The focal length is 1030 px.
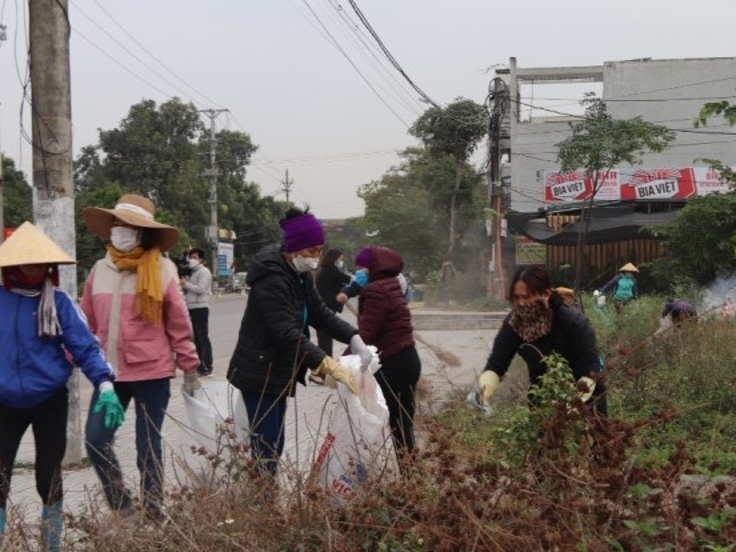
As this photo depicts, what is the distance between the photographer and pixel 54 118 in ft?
21.7

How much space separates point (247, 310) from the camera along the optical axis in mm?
5081

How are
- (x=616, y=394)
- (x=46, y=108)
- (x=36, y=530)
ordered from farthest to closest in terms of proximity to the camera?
(x=616, y=394), (x=46, y=108), (x=36, y=530)

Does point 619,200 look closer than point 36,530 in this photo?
No

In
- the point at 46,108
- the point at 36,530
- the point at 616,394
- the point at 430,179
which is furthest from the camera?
the point at 430,179

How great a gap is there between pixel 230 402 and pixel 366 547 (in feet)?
5.58

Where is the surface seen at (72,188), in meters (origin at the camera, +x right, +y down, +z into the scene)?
(-1.96, -0.58, 6.84)

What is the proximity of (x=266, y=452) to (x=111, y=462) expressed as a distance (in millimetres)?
702

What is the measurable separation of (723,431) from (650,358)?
1740 millimetres

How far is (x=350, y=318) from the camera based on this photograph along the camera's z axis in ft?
96.4

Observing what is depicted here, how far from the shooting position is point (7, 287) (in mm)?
4548

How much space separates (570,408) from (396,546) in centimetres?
90

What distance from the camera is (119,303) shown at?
5146 mm

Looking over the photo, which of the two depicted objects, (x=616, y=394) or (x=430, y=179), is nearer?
(x=616, y=394)

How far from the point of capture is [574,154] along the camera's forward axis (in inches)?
1190

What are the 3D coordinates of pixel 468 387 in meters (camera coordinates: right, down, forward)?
(0.82, 0.91, 8.36)

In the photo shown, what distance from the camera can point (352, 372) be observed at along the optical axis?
4.81m

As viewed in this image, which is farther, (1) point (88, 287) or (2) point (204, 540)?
(1) point (88, 287)

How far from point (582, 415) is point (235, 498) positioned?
1.21m

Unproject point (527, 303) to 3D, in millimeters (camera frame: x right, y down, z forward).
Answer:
(800, 138, 5169)

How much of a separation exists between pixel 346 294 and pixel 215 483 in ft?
20.4

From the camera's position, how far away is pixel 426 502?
3.14 m

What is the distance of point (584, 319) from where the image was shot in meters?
5.16
